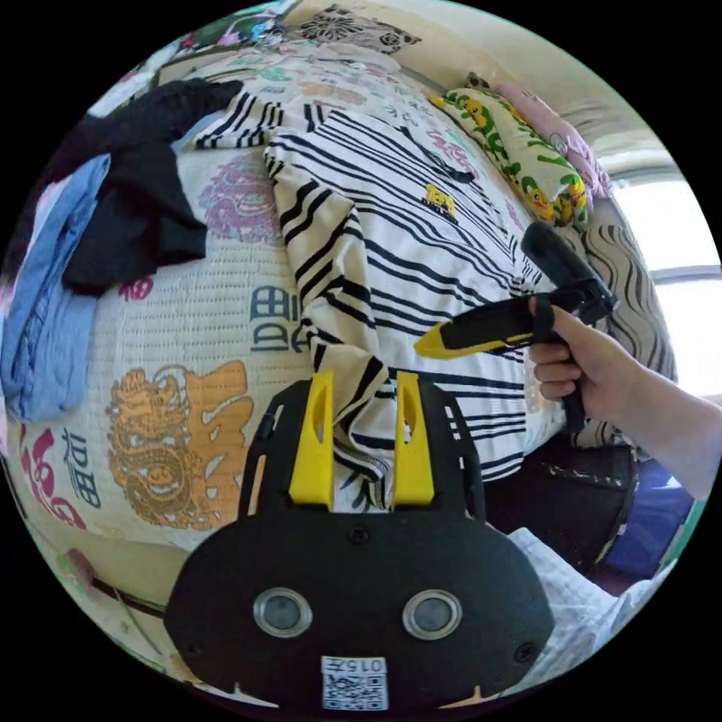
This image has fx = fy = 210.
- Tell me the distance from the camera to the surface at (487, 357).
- Around 34.8 centimeters.
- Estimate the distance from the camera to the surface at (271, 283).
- About 20.1 centimeters from the camera.
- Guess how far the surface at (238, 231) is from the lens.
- About 18.3 centimeters from the camera.
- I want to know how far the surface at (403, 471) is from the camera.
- Close to 6.8 centimeters.
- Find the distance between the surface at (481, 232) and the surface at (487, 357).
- Straight line: 29.9 centimeters.
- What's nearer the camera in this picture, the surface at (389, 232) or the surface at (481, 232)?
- The nearer one is the surface at (389, 232).
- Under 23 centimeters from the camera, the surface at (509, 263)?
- Nope.
